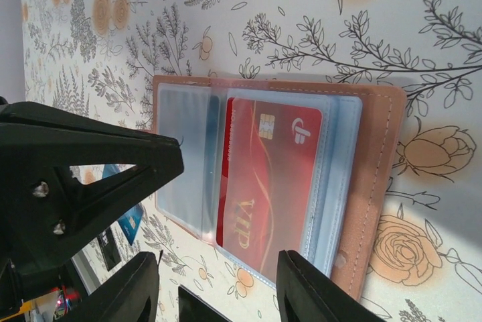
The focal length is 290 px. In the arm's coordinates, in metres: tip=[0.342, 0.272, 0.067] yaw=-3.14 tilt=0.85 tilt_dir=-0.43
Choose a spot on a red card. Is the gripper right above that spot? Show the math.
Red card: pixel (272, 182)
Where the gripper would land: (299, 230)
Gap right in the image ≈ -0.014 m
Gap up in the image ≈ 0.020 m
Image right, in the arm's axes = (cos(yaw), sin(yaw)) = (cos(-3.14), sin(-3.14)) = (-1.000, -0.002)
Image up, in the arm's axes = (-sin(yaw), cos(yaw)) = (0.002, -1.000)
Move = gap right × image right + gap up × image up = -0.014 × (-1.000, -0.002) + 0.020 × (0.002, -1.000) = (0.014, -0.020) m
Goal = tip + move = (0.342, 0.272) + (0.014, -0.020) = (0.356, 0.252) m
Distance to move = √(0.014² + (-0.020)²) = 0.024 m
Lined up (within 0.02 m)? 0.024 ≥ 0.02, so no
